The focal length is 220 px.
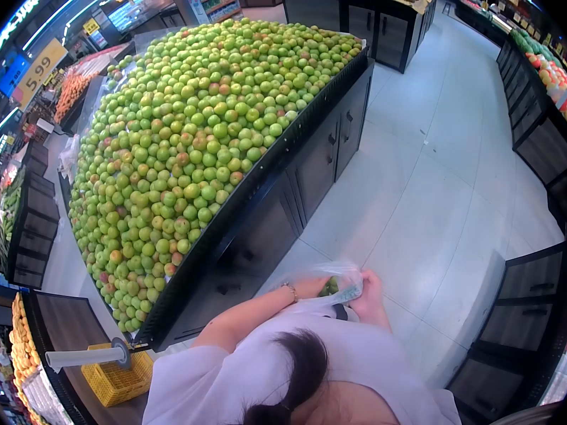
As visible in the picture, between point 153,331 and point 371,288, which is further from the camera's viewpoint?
point 153,331

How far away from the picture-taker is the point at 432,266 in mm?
1178

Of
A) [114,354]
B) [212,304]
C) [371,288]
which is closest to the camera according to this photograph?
[371,288]

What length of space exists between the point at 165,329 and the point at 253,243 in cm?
47.1

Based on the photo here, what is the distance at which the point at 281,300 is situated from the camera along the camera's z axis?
1.556 feet

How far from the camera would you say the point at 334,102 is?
2.411 ft

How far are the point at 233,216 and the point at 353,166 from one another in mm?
1111

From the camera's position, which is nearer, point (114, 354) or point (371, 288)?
point (371, 288)

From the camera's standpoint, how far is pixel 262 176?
66.2 cm

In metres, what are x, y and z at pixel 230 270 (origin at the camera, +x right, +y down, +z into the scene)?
(-0.204, 0.225, 0.808)

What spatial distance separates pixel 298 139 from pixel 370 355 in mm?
660

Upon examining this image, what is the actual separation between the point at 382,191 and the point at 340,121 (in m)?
0.708

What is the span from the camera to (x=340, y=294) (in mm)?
389

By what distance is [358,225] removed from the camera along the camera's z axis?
4.504ft

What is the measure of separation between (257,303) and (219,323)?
0.114m

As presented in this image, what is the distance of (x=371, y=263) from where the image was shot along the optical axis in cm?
126.0

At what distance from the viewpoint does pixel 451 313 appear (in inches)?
40.72

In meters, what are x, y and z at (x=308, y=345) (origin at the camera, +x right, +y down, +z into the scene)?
(0.026, 0.134, 0.190)

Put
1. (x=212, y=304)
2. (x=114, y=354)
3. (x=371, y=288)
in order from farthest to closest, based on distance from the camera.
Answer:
(x=212, y=304) → (x=114, y=354) → (x=371, y=288)

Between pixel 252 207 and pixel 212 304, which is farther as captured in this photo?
pixel 212 304

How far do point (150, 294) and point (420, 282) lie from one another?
146.0cm

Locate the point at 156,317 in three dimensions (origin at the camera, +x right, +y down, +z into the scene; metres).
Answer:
(-0.386, 0.318, 0.526)

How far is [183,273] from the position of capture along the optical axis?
0.560 metres
